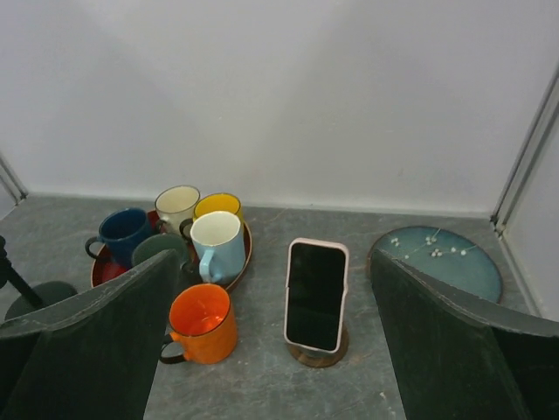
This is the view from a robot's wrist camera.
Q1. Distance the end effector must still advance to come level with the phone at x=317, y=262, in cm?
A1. 14.4cm

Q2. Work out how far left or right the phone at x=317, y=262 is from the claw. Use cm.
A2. right by 5.2cm

